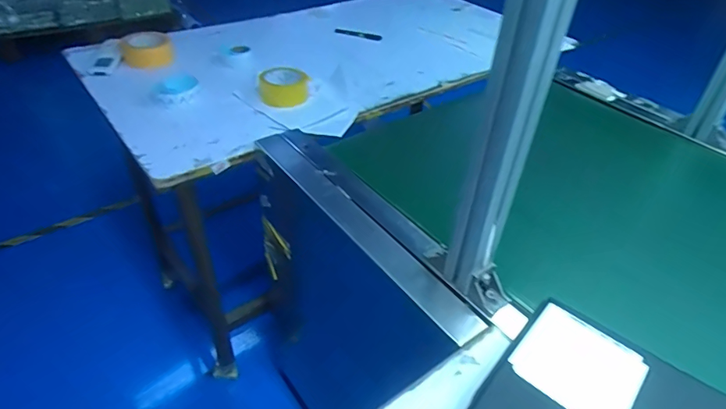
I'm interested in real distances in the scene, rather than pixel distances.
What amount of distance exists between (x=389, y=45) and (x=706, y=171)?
2.798 ft

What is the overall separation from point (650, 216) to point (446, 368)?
69.7 cm

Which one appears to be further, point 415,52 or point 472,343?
point 415,52

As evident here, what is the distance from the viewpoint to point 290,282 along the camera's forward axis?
4.146 ft

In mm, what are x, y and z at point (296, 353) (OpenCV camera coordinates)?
(-207, 461, 1445)

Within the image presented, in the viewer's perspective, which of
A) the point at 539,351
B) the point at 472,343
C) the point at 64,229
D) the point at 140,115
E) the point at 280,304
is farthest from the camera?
the point at 64,229

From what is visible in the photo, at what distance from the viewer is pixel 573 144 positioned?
3.126 ft

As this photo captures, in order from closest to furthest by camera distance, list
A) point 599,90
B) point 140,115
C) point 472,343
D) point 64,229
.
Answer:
point 472,343 < point 140,115 < point 599,90 < point 64,229

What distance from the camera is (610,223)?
3.184 ft

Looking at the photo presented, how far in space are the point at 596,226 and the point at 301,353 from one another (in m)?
0.92

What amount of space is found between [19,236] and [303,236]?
1289 mm

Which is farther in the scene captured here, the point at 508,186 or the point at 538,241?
the point at 538,241

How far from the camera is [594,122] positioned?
0.95 meters

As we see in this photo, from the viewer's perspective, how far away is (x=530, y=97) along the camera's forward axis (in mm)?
416

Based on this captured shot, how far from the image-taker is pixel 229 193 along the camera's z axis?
1.53 metres

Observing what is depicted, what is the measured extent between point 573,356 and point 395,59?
108.1 centimetres

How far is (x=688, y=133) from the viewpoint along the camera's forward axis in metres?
0.91

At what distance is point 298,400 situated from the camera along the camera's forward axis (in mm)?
1454

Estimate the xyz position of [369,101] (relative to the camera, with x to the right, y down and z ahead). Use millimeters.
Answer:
(15, -240, 1081)

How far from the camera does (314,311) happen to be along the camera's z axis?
1402 millimetres

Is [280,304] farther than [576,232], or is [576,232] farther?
[280,304]

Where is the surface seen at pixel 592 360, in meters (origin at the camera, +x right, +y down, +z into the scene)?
(0.230, 0.157, 0.467)
